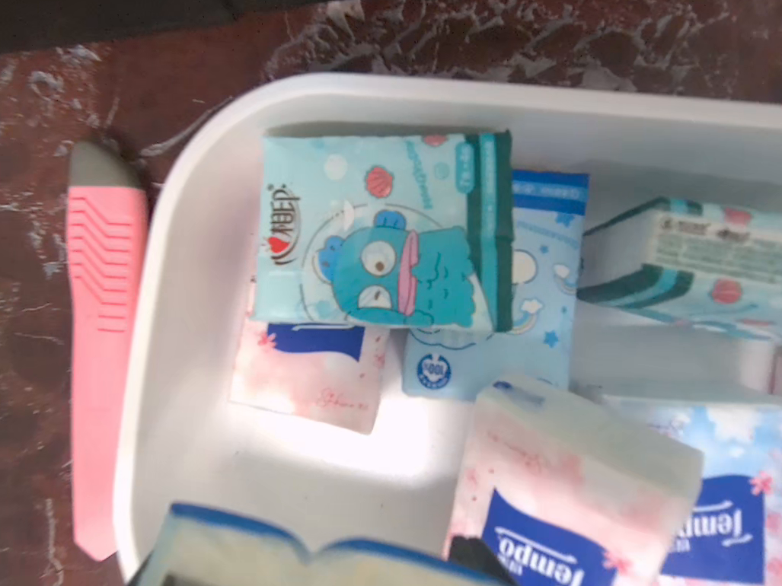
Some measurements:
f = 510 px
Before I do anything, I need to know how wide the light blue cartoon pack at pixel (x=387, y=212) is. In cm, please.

around 5.0cm

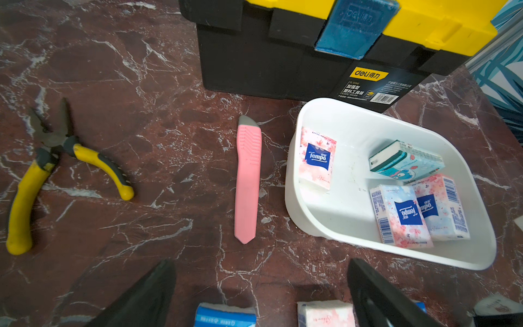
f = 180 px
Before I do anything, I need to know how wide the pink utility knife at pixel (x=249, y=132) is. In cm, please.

around 2.8cm

